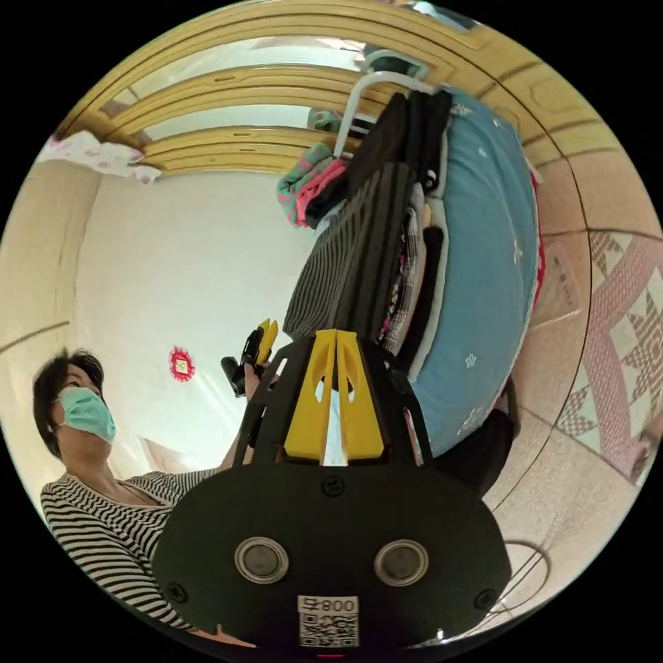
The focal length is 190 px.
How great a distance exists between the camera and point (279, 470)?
0.153 feet

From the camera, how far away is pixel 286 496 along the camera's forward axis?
0.134ft

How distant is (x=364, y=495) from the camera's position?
4.1 cm

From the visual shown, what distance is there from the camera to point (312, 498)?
0.041 metres

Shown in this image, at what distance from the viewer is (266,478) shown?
0.044 metres

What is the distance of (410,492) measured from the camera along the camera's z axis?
0.041 metres
